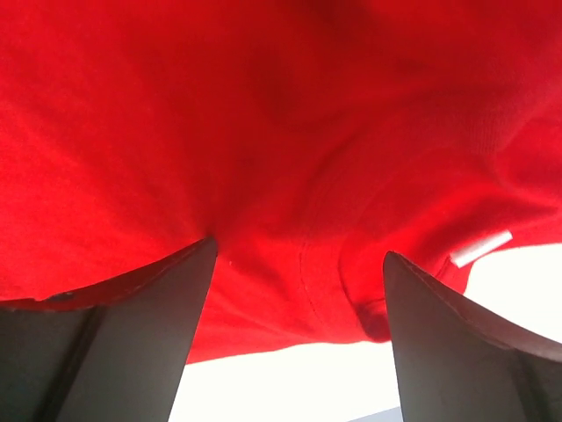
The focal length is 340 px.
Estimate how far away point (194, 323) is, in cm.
13.1
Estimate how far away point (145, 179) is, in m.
0.131
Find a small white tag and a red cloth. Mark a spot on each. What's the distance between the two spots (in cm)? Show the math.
Small white tag: pixel (475, 251), depth: about 15.3 cm
Red cloth: pixel (322, 135), depth: about 12.2 cm
Gap in the image plane: about 8.5 cm
Depth gap = 15.3 - 12.2 = 3.1 cm
Total distance = sqrt(gap in the image plane^2 + depth gap^2) = sqrt(8.5^2 + 3.1^2) = 9.0 cm
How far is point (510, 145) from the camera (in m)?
0.129
